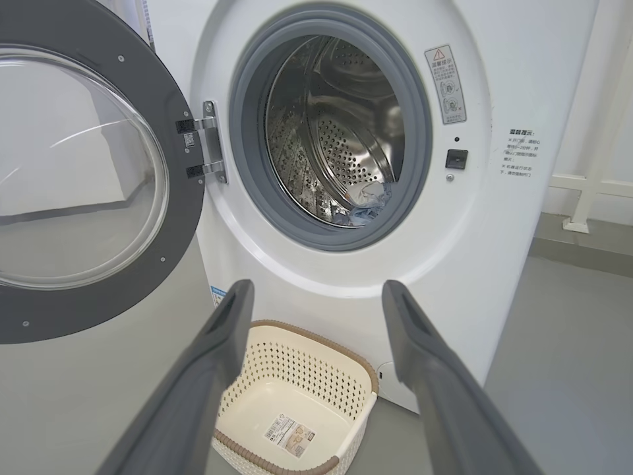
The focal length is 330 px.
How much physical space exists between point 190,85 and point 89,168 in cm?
21.7

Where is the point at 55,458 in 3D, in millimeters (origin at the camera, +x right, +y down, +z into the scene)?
(-448, 379, 522)

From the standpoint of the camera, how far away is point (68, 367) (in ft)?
2.312

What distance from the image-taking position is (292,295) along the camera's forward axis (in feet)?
1.979

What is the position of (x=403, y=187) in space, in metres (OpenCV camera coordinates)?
(0.112, -0.065, 0.421)

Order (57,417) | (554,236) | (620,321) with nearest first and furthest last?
(57,417) → (620,321) → (554,236)

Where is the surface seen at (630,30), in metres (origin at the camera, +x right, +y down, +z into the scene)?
(0.792, -0.522, 0.786)

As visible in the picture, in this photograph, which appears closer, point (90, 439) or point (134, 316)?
point (90, 439)

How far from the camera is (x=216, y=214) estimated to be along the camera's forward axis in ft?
2.029

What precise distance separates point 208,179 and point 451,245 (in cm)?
42.5

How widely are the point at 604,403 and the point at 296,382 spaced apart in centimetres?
57.4

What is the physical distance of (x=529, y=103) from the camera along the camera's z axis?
1.010ft

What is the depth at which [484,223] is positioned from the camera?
1.226 ft

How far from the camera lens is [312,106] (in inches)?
31.12

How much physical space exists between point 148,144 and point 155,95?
72 mm

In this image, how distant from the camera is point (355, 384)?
544 mm

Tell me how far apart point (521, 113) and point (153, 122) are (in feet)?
1.518

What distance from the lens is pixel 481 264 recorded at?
15.59 inches

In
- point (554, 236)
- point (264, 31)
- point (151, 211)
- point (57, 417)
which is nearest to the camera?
point (264, 31)

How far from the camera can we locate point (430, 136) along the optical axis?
1.267 ft

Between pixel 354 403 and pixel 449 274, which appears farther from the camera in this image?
pixel 354 403

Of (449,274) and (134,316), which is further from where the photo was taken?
(134,316)

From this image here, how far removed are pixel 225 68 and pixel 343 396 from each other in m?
0.577
